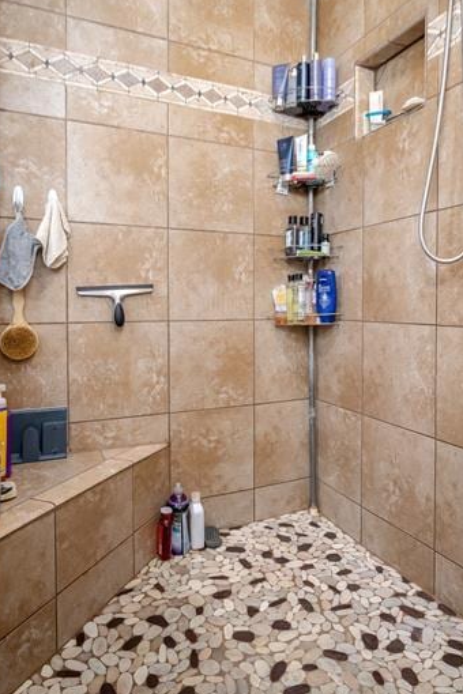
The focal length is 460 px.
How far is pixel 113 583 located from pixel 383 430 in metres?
1.12

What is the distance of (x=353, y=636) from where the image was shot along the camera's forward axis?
4.60 feet

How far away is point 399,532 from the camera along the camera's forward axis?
1690 mm

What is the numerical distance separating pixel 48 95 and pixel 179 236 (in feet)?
2.24

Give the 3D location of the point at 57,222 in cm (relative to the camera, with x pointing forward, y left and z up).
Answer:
(173, 63, 46)

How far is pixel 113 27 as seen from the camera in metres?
1.80

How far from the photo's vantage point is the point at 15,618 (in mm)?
1310

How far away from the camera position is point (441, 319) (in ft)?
4.80

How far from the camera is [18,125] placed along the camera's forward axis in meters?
1.71

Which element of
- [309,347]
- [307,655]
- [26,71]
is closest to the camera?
[307,655]

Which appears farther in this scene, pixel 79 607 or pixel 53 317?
pixel 53 317

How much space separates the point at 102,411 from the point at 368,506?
1138mm

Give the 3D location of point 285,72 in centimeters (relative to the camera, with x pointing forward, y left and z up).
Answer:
(196, -24, 121)

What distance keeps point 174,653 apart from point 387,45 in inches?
86.4

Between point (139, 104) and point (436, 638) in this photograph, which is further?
point (139, 104)

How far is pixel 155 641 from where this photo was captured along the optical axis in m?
1.44

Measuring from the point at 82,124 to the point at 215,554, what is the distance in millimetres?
1764

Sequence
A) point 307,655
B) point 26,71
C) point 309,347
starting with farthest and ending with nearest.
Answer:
point 309,347
point 26,71
point 307,655

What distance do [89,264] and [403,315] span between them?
1.21m

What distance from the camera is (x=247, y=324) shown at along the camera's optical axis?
6.80 feet

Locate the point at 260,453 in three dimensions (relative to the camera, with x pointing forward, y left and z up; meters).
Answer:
(2.14, -0.14, -0.49)

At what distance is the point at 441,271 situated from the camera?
1.46 m

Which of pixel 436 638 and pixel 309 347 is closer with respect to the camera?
pixel 436 638
